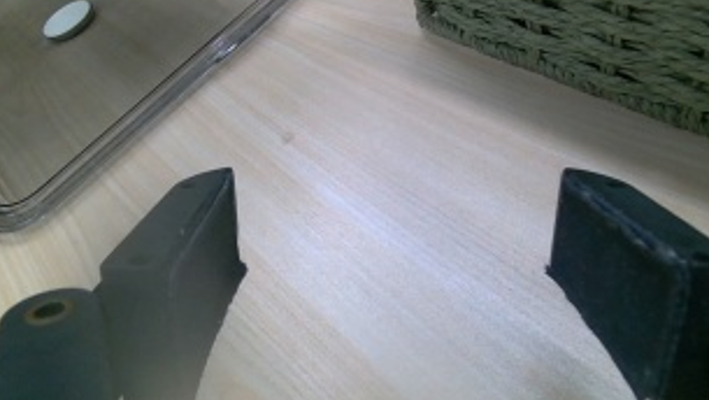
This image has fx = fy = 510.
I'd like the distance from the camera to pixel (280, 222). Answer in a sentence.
Pixel (280, 222) lies at roughly 19.0 cm from the camera.
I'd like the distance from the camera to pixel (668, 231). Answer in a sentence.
Pixel (668, 231) lies at roughly 7.3 cm from the camera.
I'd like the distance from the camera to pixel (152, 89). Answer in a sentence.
Pixel (152, 89) lies at roughly 26.1 cm from the camera.
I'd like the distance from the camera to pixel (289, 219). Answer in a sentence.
Pixel (289, 219) lies at roughly 19.0 cm from the camera.
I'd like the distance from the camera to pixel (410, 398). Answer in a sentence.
Pixel (410, 398) lies at roughly 14.4 cm from the camera.
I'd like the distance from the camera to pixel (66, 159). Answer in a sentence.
Pixel (66, 159) lies at roughly 25.2 cm from the camera.
